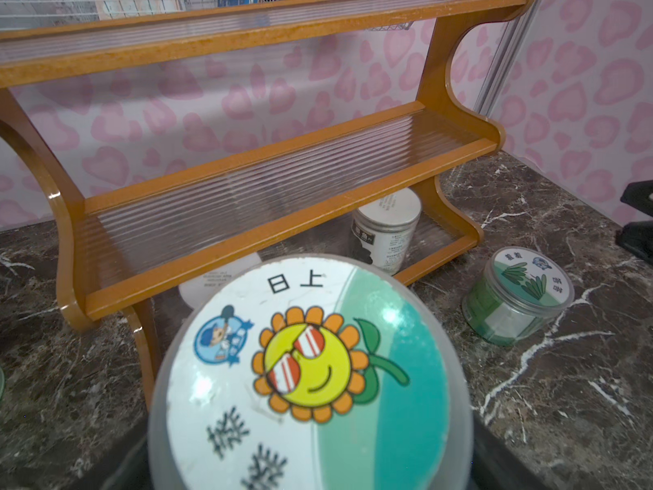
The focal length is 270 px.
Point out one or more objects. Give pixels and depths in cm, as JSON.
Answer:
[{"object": "sunflower jar", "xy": [308, 373], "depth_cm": 7.2}]

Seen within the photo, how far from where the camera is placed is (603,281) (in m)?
0.44

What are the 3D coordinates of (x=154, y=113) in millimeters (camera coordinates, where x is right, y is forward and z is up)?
(-297, 450, 211)

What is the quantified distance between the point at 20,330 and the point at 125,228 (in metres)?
0.26

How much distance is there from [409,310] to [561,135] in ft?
2.62

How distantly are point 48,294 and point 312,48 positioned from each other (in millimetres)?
569

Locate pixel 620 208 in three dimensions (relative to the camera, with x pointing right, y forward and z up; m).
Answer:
(0.592, 0.595, 0.070)

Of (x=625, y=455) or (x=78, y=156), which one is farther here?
(x=78, y=156)

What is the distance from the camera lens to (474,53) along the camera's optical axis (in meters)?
0.65

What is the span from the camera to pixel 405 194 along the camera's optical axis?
356 mm

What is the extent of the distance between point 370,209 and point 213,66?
1.181 ft

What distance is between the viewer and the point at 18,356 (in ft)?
1.03

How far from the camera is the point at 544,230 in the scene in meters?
0.50

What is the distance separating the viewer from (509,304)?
1.037 feet

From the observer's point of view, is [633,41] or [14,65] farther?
[633,41]

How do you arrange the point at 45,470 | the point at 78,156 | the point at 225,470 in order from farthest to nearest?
the point at 78,156 → the point at 45,470 → the point at 225,470

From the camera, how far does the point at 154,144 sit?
479mm

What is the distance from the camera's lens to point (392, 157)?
1.118ft
